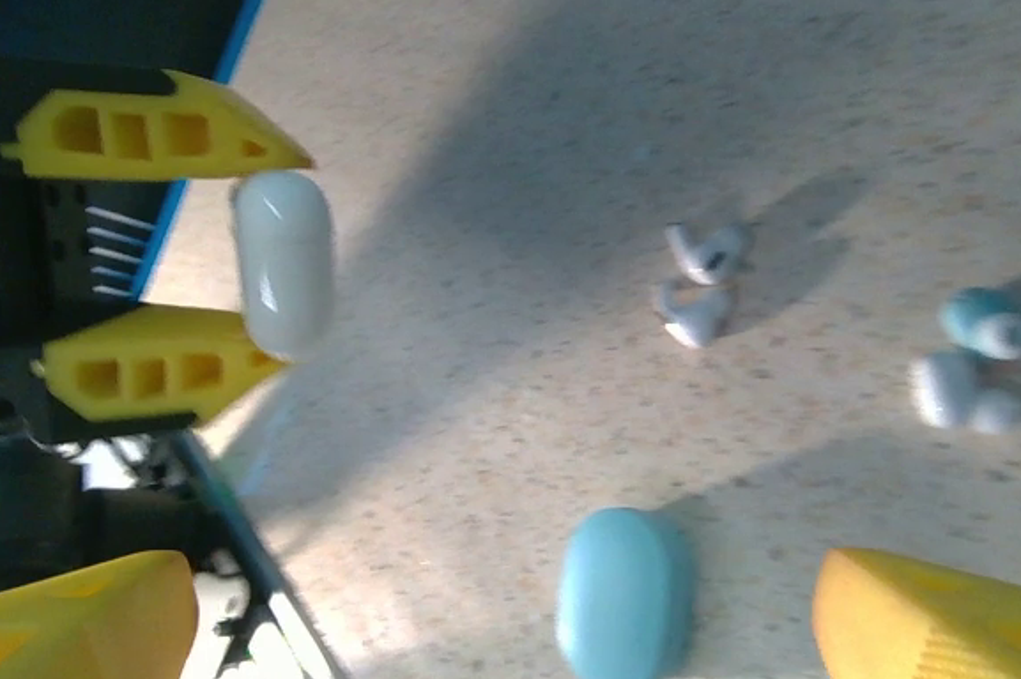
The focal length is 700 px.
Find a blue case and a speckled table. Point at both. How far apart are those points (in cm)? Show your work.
Blue case: pixel (629, 600), depth ≈ 21.9 cm
Speckled table: pixel (508, 108), depth ≈ 35.0 cm
Gap in the image plane ≈ 20.1 cm
Depth gap = 35.0 - 21.9 = 13.1 cm
Distance = sqrt(gap in the image plane^2 + depth gap^2) = sqrt(20.1^2 + 13.1^2) = 24.0 cm
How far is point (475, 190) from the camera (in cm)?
35.3
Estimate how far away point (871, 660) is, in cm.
8.1
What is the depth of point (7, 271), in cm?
17.7
